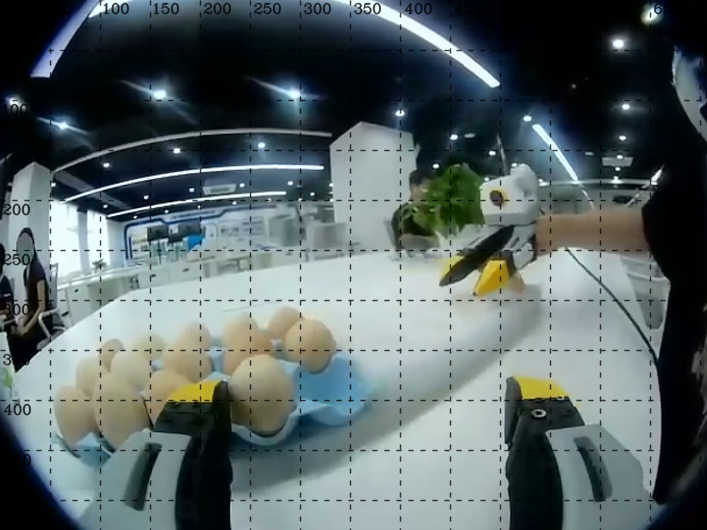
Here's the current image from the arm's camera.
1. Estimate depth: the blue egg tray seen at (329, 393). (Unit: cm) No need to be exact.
14 cm
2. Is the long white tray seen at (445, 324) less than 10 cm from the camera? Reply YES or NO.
NO
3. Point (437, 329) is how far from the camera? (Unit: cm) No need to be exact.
20 cm
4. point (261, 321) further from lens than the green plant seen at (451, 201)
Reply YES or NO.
NO
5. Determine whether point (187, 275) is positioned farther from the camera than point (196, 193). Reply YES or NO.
NO
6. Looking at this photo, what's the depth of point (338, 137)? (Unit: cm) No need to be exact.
375 cm
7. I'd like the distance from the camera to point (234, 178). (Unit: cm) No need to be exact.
507 cm
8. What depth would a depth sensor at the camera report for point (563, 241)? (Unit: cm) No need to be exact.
26 cm
